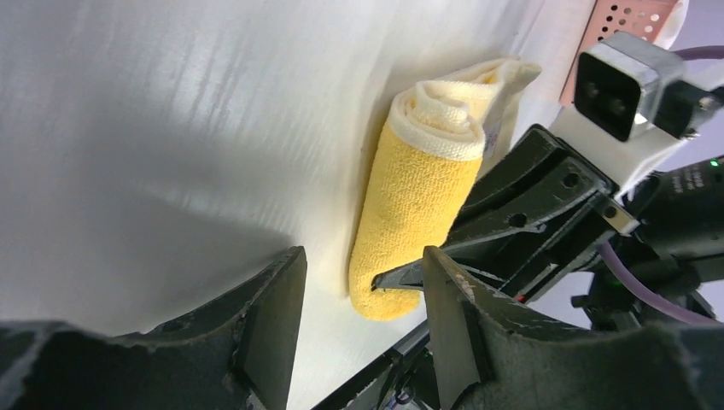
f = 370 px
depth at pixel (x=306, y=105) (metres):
0.12
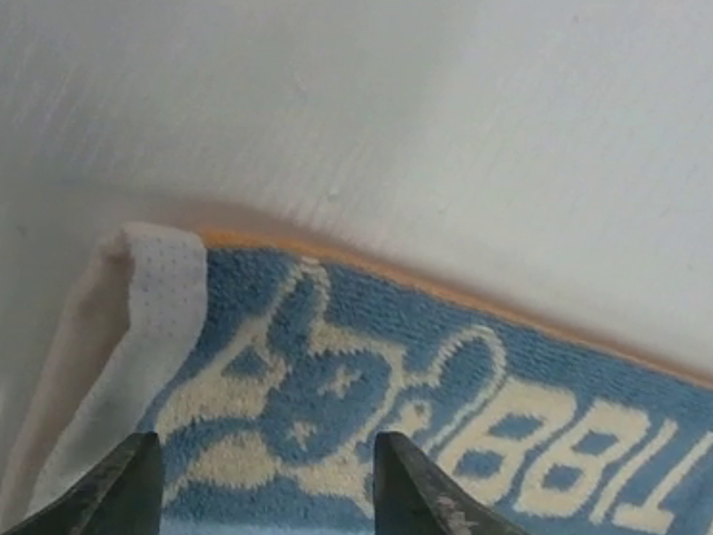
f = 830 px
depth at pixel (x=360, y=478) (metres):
0.20
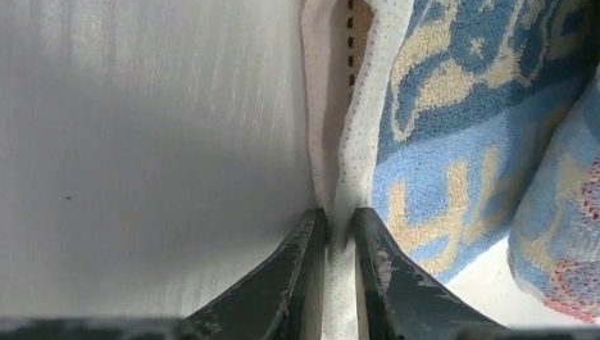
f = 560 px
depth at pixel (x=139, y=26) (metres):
0.10
